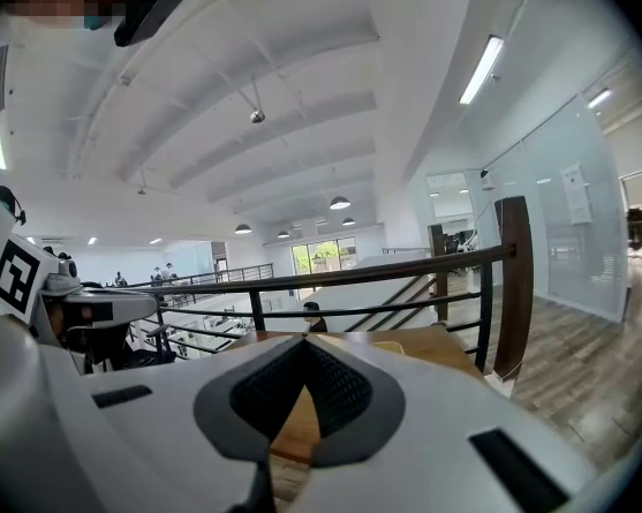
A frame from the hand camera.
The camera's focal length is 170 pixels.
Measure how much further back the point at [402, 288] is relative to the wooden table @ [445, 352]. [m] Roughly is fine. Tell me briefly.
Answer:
Estimated 1.9 metres.
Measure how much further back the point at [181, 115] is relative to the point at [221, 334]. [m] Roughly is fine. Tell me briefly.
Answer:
Estimated 0.8 metres.
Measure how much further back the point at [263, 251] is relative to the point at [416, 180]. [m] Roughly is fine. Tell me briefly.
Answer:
Estimated 3.1 metres.
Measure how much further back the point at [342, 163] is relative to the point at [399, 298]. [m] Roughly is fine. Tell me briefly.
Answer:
Estimated 2.4 metres.
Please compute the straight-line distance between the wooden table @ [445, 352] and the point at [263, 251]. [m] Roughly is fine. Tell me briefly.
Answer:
That's roughly 6.5 metres.
